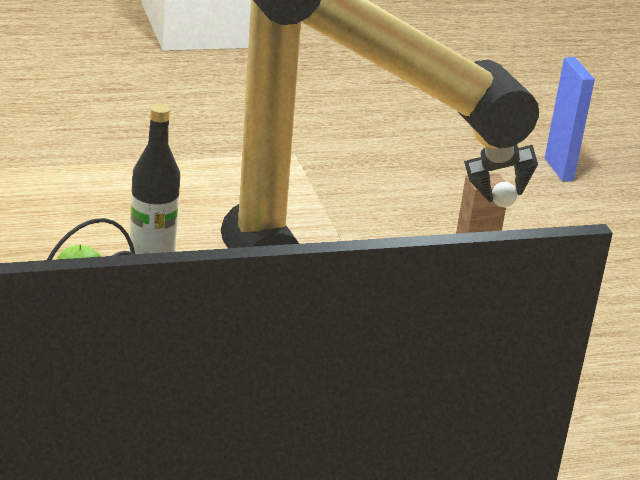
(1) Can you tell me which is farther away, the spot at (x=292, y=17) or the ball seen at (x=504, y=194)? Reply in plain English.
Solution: Comparing how far the spot at (x=292, y=17) and the ball seen at (x=504, y=194) are from the camera, the farther is the ball seen at (x=504, y=194).
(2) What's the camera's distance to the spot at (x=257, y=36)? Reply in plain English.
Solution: The depth of the spot at (x=257, y=36) is 2.44 metres.
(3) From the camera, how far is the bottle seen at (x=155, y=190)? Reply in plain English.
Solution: The bottle seen at (x=155, y=190) is at a depth of 2.64 metres.
